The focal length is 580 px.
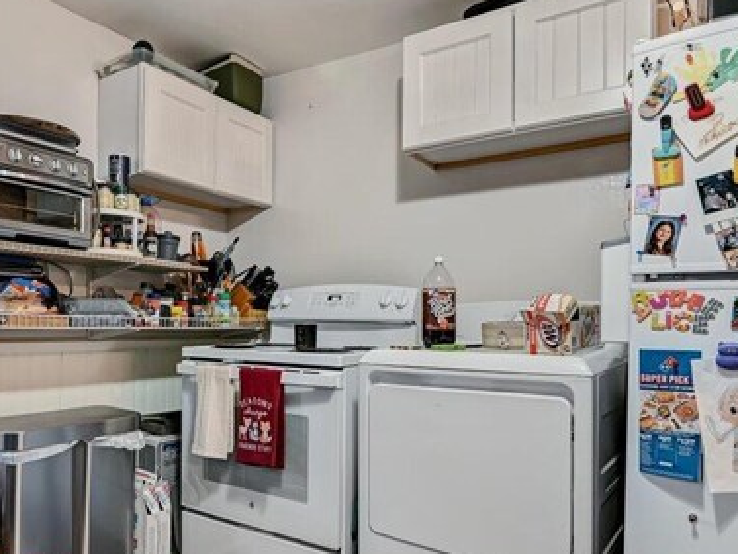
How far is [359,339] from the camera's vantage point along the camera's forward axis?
2809mm

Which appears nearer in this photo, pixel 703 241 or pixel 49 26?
pixel 703 241

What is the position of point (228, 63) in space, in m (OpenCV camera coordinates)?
(-0.78, -1.14, 3.16)

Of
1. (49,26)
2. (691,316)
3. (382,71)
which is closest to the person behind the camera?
(691,316)

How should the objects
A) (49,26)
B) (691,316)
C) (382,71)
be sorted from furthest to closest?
(382,71) > (49,26) > (691,316)

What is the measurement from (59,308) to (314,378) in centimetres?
107

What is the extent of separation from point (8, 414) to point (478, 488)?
1.92 metres

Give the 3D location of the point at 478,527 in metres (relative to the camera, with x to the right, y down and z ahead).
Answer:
(0.33, 0.76, 1.75)

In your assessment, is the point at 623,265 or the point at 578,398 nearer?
the point at 578,398

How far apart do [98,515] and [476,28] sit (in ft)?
8.25

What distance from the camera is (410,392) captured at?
6.28ft

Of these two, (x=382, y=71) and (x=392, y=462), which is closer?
(x=392, y=462)

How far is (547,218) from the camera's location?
107 inches

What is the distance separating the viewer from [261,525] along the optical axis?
7.26 ft

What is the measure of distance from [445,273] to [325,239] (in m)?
0.74

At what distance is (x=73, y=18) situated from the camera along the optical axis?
2630mm

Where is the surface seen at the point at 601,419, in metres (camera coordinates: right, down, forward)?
(0.66, 0.42, 1.74)

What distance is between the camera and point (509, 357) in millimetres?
1763

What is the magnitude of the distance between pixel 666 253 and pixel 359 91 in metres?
2.06

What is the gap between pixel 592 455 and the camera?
1.65 meters

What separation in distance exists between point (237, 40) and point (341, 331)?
61.9 inches

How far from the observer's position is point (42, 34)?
8.14ft

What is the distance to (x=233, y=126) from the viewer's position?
10.3 feet
